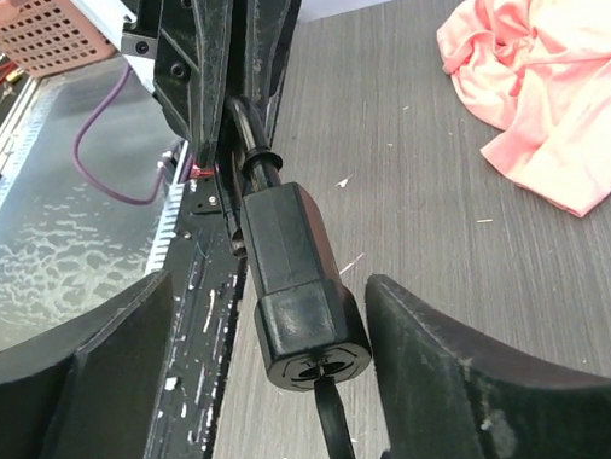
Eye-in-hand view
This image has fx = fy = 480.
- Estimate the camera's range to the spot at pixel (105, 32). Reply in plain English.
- Looks like 47.3 cm.
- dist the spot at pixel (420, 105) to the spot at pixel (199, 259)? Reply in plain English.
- About 31.5 cm.
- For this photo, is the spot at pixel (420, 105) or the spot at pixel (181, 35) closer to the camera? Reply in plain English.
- The spot at pixel (181, 35) is nearer the lens.
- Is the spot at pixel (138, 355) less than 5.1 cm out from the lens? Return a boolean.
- false
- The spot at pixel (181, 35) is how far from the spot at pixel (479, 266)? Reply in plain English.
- They're about 33.9 cm apart.
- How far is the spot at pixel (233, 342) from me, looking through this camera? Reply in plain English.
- Approximately 47.9 cm.
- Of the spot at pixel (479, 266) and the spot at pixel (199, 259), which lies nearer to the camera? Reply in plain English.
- That's the spot at pixel (479, 266).
